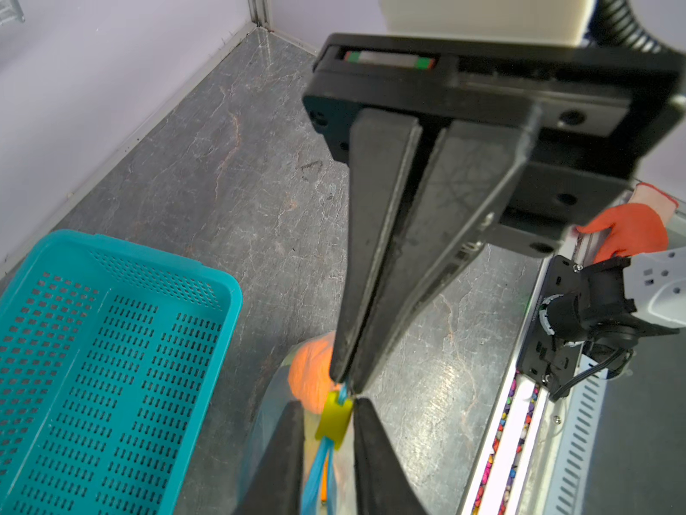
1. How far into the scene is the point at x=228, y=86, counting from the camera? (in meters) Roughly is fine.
0.56 meters
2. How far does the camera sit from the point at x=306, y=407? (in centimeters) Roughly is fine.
22 centimeters
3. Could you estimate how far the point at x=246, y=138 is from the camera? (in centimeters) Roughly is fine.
53 centimeters
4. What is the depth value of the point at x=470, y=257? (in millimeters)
114 millimeters
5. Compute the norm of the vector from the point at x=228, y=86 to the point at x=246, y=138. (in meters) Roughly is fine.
0.13 meters
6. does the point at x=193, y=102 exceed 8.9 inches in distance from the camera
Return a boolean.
true
